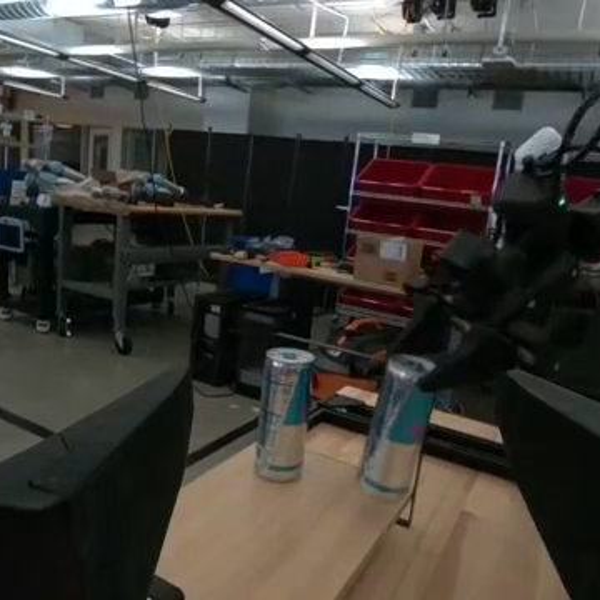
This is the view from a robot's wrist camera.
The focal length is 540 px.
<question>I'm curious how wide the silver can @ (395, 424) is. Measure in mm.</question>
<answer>51 mm</answer>
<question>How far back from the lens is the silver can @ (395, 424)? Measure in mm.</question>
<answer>517 mm</answer>
